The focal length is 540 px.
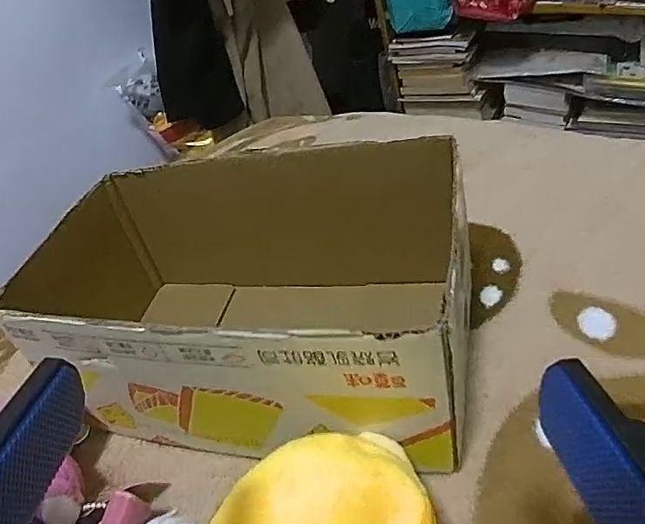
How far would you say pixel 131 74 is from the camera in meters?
1.239

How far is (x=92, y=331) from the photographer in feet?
0.776

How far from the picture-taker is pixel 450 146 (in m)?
0.284

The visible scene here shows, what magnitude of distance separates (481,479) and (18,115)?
1.262 meters

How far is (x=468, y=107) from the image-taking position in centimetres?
116.1

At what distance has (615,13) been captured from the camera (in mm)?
866

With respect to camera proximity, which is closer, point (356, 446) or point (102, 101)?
point (356, 446)

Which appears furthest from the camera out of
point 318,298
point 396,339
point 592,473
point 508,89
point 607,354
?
point 508,89

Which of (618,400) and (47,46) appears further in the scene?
(47,46)

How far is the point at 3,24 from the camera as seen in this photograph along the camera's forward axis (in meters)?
1.011

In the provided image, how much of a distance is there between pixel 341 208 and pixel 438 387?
0.155 metres

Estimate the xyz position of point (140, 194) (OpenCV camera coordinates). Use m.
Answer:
(-0.129, -0.046, 0.366)

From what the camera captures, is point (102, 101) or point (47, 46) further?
point (102, 101)

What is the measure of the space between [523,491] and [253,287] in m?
0.241

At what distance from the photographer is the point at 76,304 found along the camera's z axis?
32.9cm

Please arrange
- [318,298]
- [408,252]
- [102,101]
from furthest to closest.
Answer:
[102,101] → [318,298] → [408,252]

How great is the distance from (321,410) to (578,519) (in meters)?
0.133

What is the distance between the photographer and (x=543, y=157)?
47.5cm

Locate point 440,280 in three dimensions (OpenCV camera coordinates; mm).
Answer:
(77, 13, 349)

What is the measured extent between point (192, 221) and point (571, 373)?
1.021 feet

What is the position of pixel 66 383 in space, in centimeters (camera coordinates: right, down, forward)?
(-5.0, 2.5, 9.7)

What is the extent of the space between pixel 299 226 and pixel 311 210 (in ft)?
0.052

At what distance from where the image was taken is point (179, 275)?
0.414 m
